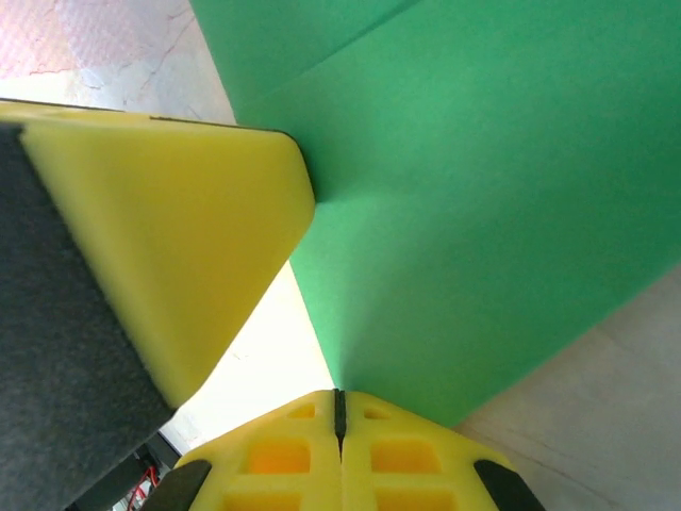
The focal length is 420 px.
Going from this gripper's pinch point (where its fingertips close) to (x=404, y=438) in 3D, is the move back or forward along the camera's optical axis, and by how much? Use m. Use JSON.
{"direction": "back", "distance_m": 0.023}

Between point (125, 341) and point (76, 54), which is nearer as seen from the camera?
point (125, 341)

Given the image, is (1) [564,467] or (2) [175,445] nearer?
(1) [564,467]

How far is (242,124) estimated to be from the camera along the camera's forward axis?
0.264 ft

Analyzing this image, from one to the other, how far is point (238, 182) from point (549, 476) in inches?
2.57

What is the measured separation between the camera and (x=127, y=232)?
0.141ft

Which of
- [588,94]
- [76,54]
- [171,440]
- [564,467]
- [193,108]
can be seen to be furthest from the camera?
[171,440]

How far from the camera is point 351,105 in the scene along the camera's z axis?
6.0 cm

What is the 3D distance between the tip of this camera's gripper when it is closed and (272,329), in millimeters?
30

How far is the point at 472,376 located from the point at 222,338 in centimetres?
3.9

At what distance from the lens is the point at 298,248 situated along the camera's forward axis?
0.084 meters

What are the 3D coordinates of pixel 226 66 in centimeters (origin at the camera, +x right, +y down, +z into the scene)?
(-2.0, -3.5, 7.7)

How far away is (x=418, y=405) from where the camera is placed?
78mm

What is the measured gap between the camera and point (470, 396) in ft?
0.225

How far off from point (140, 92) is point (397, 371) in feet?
0.299

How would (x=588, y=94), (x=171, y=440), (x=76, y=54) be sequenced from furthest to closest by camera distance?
(x=171, y=440)
(x=76, y=54)
(x=588, y=94)

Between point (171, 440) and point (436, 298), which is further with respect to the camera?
point (171, 440)

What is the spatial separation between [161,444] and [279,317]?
28.4 cm

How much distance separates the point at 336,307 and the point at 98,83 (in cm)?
9.9

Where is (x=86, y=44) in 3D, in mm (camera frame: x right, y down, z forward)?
(-69, -59, 114)

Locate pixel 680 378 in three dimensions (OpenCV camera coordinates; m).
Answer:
(0.038, 0.013, 0.046)

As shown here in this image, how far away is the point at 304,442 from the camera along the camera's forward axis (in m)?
0.069

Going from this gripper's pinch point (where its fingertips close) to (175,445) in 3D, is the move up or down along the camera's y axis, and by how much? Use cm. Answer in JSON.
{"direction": "down", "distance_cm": 10.2}

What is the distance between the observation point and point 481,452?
0.064 m

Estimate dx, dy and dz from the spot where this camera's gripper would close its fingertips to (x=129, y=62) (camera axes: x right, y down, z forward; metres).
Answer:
(-0.052, -0.083, 0.009)

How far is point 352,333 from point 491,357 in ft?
0.095

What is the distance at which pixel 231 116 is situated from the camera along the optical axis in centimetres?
8.2
